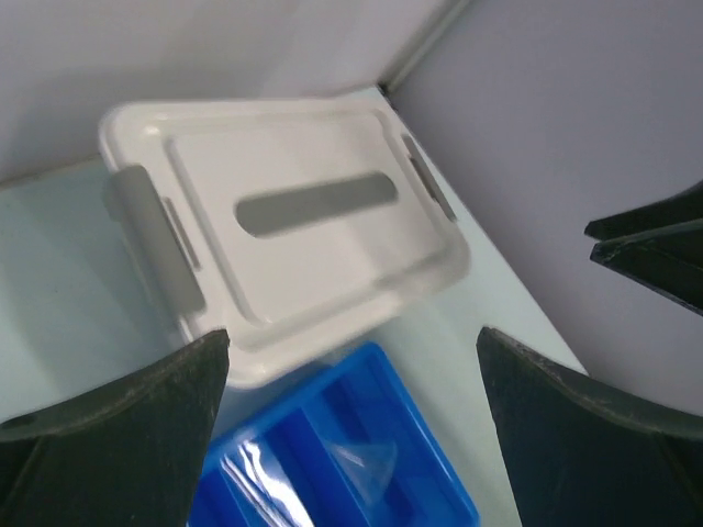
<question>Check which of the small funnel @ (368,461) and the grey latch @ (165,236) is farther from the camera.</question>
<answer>the small funnel</answer>
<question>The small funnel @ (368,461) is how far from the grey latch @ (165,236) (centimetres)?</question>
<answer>30.0 cm</answer>
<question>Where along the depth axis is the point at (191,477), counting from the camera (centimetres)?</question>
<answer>10.5 cm</answer>
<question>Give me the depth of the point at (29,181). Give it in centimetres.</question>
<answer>38.1 cm</answer>
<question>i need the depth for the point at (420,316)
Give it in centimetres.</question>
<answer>57.9 cm</answer>
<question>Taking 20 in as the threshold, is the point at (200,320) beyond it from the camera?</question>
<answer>no</answer>
